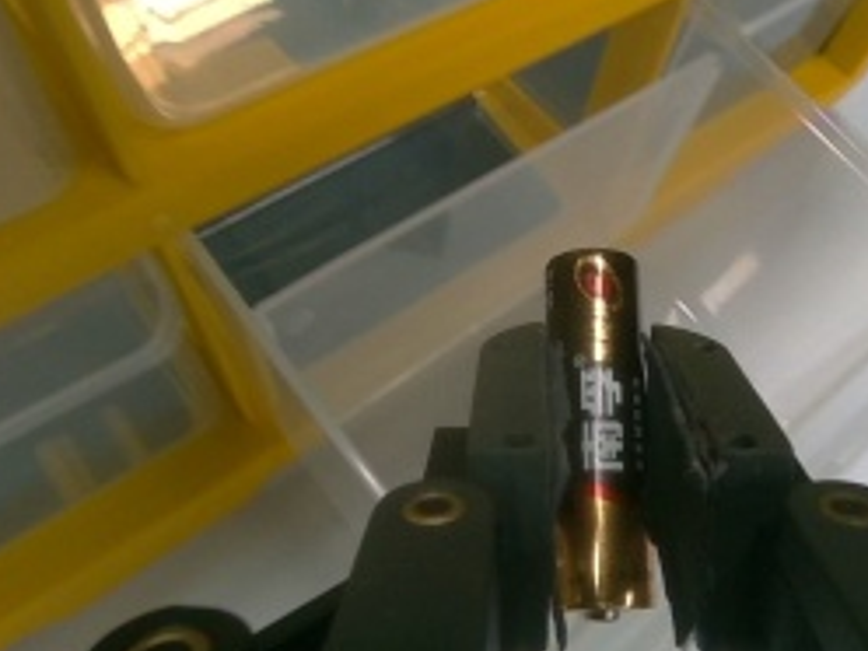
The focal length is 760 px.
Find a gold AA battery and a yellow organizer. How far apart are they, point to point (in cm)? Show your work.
Gold AA battery: at (589, 274), depth ~ 10.0 cm
Yellow organizer: at (68, 85), depth ~ 9.1 cm
Gap across the image ~ 6.7 cm
Depth gap = 10.0 - 9.1 = 0.9 cm
Straight-line distance = sqrt(gap across the image**2 + depth gap**2) = sqrt(6.7**2 + 0.9**2) = 6.8 cm
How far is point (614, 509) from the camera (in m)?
0.088
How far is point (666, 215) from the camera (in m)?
0.254
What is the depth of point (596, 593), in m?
0.085
